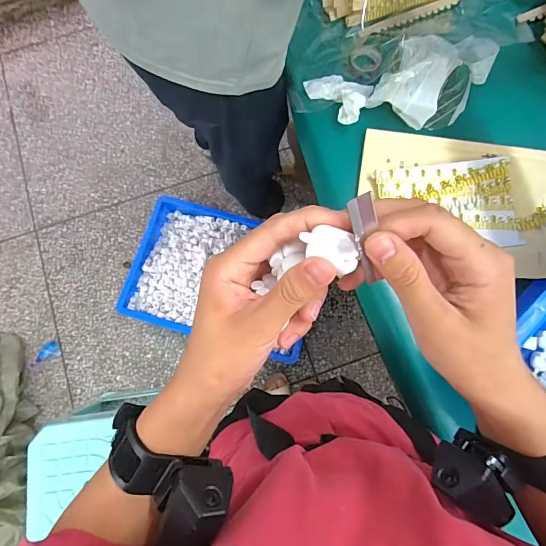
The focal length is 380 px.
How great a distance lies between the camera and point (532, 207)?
0.57 m

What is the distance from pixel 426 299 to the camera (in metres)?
0.19

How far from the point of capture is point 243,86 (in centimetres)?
57.0

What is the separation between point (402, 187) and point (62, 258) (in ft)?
4.08

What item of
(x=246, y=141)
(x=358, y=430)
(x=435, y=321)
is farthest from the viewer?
(x=246, y=141)

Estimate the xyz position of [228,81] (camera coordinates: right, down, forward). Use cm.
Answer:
(-6.4, -28.0, 55.6)

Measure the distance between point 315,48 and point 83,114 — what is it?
1208mm

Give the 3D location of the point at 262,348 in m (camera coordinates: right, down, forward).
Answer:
(-0.006, 0.041, 0.209)

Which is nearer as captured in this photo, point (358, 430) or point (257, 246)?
point (257, 246)

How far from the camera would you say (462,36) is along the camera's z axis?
643mm

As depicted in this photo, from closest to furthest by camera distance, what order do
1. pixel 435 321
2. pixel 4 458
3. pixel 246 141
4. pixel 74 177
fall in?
pixel 435 321, pixel 246 141, pixel 4 458, pixel 74 177

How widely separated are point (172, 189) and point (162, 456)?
4.237ft

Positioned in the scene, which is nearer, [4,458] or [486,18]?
[486,18]

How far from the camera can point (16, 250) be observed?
1.38 metres

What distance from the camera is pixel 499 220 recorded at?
0.57 metres

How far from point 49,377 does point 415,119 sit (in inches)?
51.95

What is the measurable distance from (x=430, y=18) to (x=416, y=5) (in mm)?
35

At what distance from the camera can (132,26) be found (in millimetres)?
499

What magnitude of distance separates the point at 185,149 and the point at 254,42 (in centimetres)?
101.2

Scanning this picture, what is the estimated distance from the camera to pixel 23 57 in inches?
62.11

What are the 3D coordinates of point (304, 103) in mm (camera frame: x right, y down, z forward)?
(51, -269, 606)

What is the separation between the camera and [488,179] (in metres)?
0.57

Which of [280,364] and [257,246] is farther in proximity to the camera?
[280,364]
